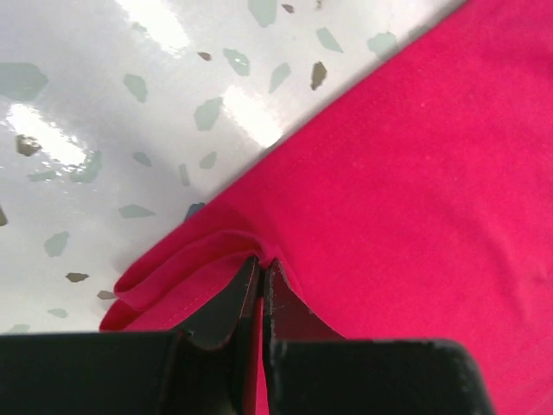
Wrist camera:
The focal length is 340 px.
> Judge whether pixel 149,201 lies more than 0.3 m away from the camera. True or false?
False.
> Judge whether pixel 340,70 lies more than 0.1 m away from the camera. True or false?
True.
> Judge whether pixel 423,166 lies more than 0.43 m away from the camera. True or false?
False.
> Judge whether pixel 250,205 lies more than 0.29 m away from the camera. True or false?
False.
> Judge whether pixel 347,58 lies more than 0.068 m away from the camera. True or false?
True.
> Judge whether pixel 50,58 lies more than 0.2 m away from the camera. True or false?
False.
